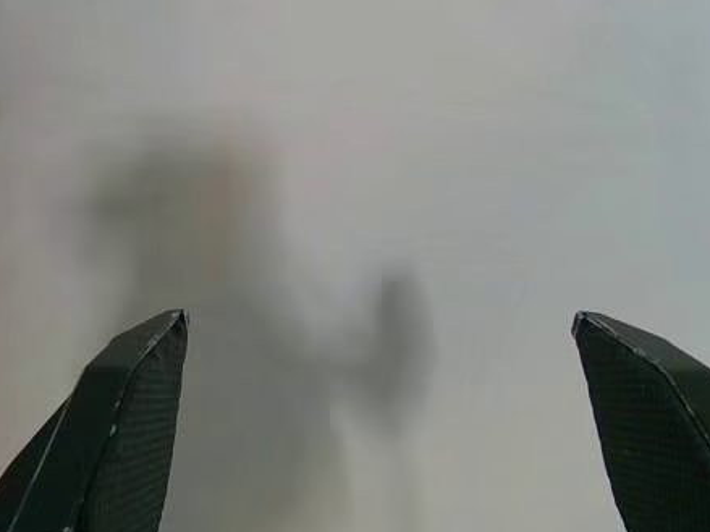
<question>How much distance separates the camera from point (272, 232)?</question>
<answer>I'd estimate 25.3 cm.</answer>
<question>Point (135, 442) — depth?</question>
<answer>Point (135, 442) sits about 8.2 cm away.</answer>
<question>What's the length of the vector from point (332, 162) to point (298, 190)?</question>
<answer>1.7 cm or so.</answer>
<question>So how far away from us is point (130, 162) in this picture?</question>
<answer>It's 26.5 cm away.</answer>
